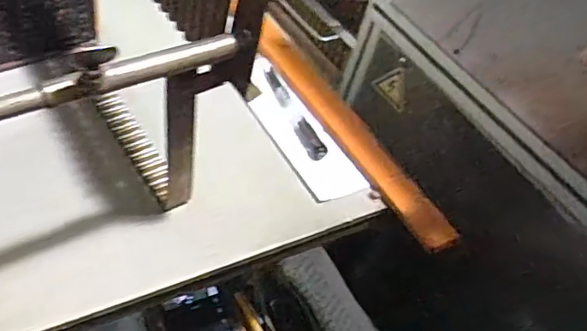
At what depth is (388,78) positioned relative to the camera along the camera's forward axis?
62.4 centimetres

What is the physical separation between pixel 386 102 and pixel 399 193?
0.518 feet

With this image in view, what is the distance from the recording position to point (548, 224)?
509 millimetres

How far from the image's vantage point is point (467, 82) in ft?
1.743

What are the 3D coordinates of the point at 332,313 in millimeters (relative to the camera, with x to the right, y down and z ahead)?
(46, 184, 674)

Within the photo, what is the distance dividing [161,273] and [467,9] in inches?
14.07

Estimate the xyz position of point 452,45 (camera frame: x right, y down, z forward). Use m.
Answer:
(0.144, -0.111, 0.536)

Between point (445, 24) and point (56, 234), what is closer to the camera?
point (56, 234)

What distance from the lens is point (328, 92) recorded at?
0.608 m

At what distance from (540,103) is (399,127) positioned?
0.192 meters

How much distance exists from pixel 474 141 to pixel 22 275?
434 mm

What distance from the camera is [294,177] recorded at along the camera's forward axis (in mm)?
520

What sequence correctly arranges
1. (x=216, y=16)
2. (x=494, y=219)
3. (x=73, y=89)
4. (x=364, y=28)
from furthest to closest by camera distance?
1. (x=364, y=28)
2. (x=494, y=219)
3. (x=216, y=16)
4. (x=73, y=89)

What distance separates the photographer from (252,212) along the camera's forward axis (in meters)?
0.495

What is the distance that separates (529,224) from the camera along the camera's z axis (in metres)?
0.529

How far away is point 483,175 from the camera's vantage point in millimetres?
555

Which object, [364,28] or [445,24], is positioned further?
[364,28]

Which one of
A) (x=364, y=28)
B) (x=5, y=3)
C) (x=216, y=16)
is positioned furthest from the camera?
(x=364, y=28)

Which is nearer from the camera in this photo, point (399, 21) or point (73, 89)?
point (73, 89)

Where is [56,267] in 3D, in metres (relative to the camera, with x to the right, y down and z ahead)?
(-0.208, 0.090, 0.440)

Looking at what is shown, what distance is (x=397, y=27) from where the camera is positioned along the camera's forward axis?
0.589 meters

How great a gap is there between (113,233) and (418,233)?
274 mm

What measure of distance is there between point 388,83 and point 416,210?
178mm
